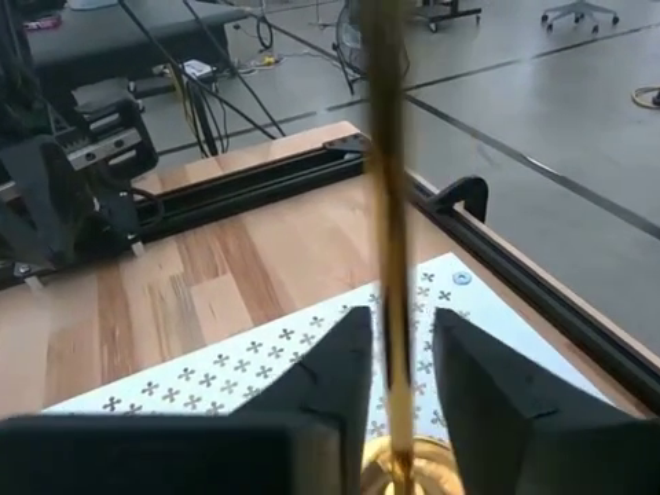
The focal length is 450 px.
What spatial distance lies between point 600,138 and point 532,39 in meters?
1.939

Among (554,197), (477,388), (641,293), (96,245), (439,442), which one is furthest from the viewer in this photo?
(554,197)

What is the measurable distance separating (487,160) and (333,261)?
2.088 m

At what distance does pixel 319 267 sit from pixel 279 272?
41mm

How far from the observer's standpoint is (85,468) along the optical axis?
3.6 cm

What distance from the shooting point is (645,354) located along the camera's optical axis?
31.7cm

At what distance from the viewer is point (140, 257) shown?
0.514 meters

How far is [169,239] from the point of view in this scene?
53.4 cm

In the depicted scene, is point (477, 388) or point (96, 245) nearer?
point (477, 388)

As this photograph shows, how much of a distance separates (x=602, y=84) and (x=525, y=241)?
1.907 metres

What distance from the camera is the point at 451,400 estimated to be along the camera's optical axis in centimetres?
8.6

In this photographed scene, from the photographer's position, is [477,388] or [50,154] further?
[50,154]

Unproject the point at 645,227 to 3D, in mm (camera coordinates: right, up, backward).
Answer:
(1298, 82, -1752)

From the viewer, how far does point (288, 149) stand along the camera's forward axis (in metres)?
0.665

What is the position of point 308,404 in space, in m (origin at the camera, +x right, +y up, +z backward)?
(-0.003, -0.021, -0.061)

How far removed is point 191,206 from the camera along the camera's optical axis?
56.6cm

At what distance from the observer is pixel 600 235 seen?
175.1cm

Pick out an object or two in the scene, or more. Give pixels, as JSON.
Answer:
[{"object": "stem", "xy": [388, 248]}]
